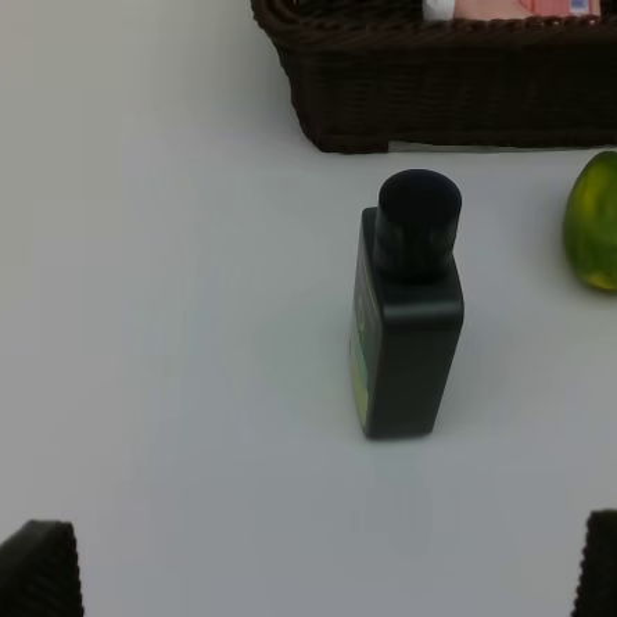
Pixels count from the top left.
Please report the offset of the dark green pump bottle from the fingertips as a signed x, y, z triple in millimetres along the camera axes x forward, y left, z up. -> (212, -37, 47)
